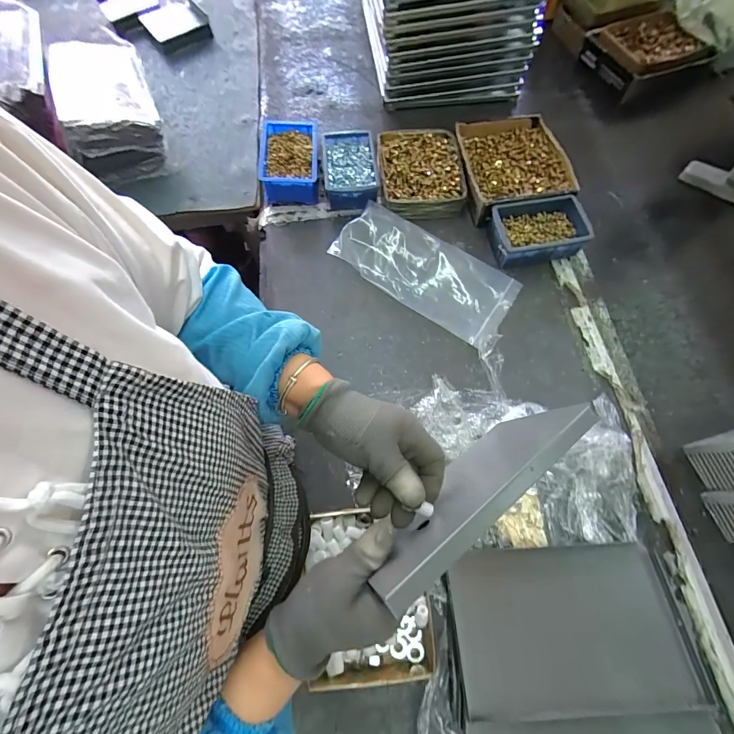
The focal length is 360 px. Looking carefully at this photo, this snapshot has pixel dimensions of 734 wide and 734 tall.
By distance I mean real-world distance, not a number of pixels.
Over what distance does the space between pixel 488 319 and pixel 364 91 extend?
62.6 cm

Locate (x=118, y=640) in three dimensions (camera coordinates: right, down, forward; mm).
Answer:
(-114, 125, 165)

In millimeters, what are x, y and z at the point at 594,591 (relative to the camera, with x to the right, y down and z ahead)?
(252, 249, 399)

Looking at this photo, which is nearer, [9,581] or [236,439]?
[9,581]

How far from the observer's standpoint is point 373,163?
64.9cm

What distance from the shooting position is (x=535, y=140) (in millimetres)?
690

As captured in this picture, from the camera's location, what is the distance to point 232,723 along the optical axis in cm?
25.9

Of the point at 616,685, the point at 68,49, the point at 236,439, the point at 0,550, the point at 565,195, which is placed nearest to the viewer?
the point at 0,550

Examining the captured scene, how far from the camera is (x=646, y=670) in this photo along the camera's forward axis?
36.6cm

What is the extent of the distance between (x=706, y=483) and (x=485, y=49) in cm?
83.0

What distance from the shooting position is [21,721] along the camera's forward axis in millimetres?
134

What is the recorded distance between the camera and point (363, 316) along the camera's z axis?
0.581 metres

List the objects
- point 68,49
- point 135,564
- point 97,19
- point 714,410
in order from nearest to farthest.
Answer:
point 135,564 < point 714,410 < point 68,49 < point 97,19

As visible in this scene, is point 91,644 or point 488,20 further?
point 488,20

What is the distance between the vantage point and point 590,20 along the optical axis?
0.790m

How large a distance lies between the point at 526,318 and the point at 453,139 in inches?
14.60

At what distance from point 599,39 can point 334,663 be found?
123.6 cm

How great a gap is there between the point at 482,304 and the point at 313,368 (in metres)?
0.351

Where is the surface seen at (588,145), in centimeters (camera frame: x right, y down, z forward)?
(47.3, -47.3, 76.8)

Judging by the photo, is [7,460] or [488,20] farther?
[488,20]

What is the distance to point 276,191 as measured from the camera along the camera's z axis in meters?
0.647

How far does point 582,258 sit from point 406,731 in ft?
2.358

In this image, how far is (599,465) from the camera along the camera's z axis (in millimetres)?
486
